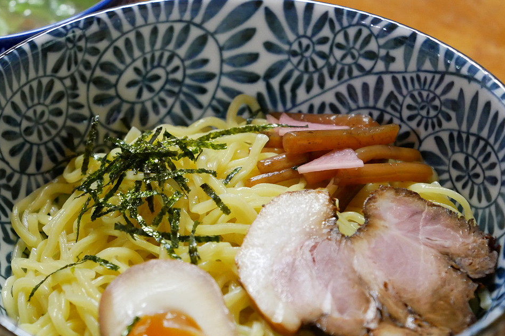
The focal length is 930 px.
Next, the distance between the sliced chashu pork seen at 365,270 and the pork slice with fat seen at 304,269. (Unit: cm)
Best guess: 2.1 centimetres.
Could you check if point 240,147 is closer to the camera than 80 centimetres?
Yes
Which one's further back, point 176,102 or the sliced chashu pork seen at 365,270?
That would be point 176,102.
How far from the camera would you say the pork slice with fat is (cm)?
31.4 centimetres, roughly.
